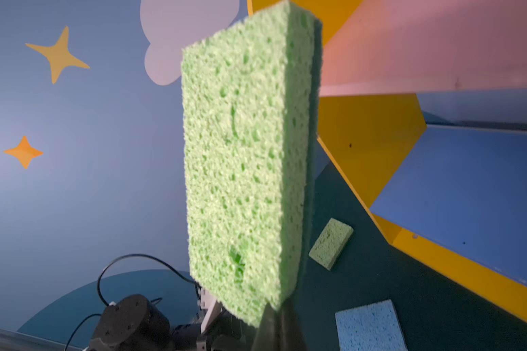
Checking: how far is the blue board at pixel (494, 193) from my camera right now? The blue board at pixel (494, 193) appears at a camera distance of 32.3 centimeters.
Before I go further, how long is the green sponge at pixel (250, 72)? The real-world length of the green sponge at pixel (250, 72) comes to approximately 10.8 centimeters.
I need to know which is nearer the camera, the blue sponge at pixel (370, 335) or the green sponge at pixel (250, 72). Of the blue sponge at pixel (370, 335) and the green sponge at pixel (250, 72), the one in front from the camera's view is the green sponge.
